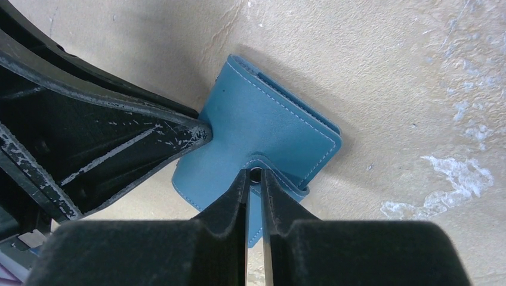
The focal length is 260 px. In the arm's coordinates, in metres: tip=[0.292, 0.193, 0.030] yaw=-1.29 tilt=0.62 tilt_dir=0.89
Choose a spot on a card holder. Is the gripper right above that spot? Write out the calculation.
Card holder: pixel (262, 122)
Where the gripper would land: (268, 157)
Gap right in the picture ≈ 0.003 m
Gap up in the picture ≈ 0.029 m
Picture right, in the arm's axes = (cos(yaw), sin(yaw)) = (cos(-1.29), sin(-1.29)) = (0.277, -0.961)
Picture up, in the arm's axes = (-sin(yaw), cos(yaw)) = (0.961, 0.277)
Move = gap right × picture right + gap up × picture up = 0.003 × (0.277, -0.961) + 0.029 × (0.961, 0.277) = (0.029, 0.005) m
Goal = tip + move = (0.292, 0.193) + (0.029, 0.005) = (0.321, 0.198) m
Length of the move = √(0.029² + 0.005²) = 0.029 m
Lined up (within 0.02 m)? 0.029 ≥ 0.02, so no
